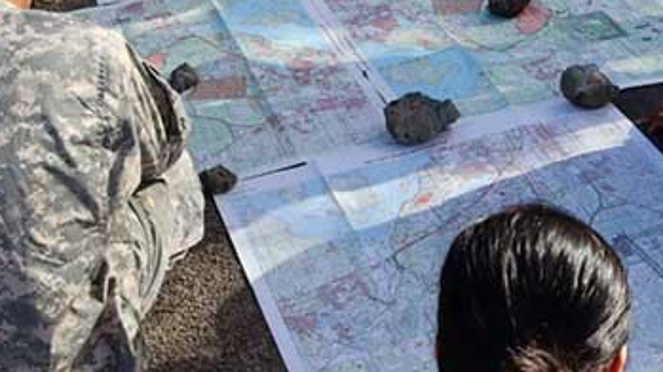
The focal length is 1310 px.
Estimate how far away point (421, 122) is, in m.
3.598
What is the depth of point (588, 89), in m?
3.734
